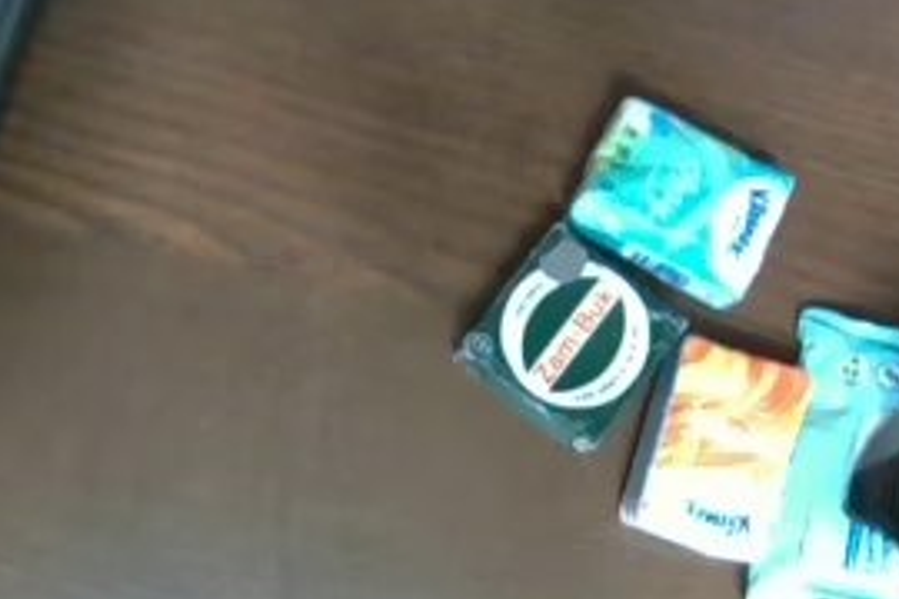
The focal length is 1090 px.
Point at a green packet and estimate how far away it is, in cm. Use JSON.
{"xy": [581, 331], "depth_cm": 40.1}
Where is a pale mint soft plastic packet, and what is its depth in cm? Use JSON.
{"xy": [897, 384], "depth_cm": 41.0}
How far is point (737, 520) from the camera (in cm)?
39.8
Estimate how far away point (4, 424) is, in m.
0.41
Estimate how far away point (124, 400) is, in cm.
41.2
